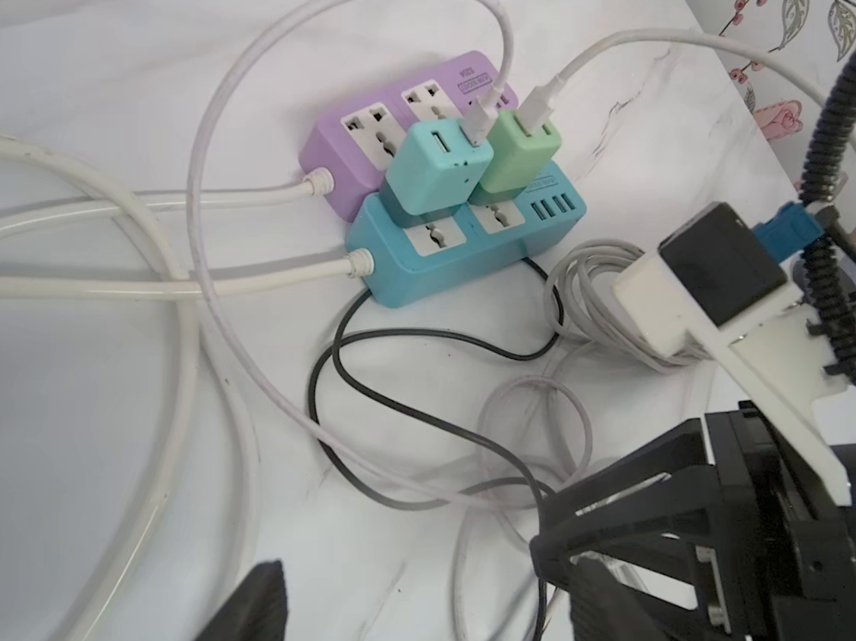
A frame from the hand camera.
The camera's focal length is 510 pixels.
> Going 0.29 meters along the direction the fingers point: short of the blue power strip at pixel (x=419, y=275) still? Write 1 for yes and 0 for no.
0
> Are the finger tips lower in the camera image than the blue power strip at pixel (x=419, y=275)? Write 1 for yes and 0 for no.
1
